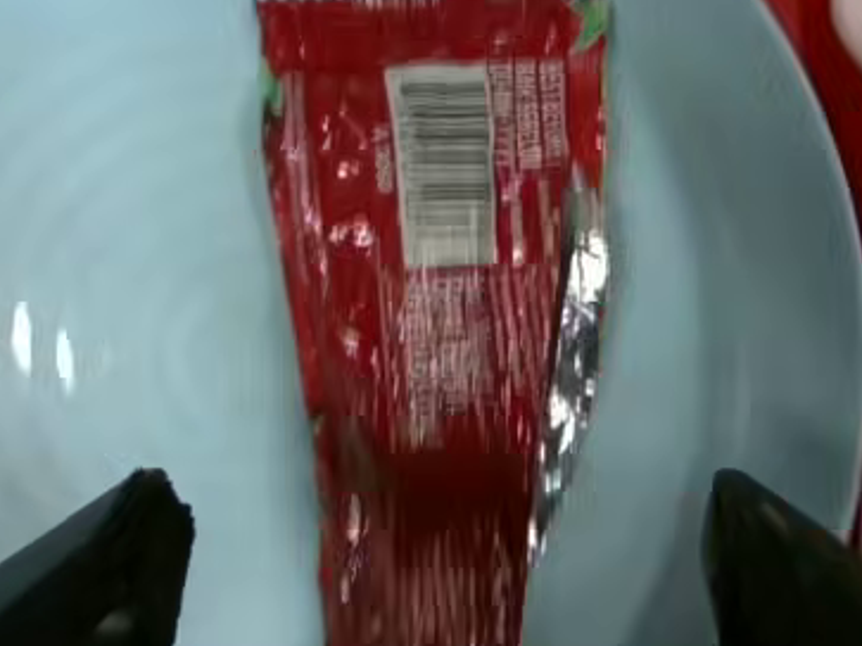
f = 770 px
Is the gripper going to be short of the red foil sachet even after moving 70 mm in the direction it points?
Nope.
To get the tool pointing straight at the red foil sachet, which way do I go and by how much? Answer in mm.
Shift it 1 mm to the left and 11 mm up.
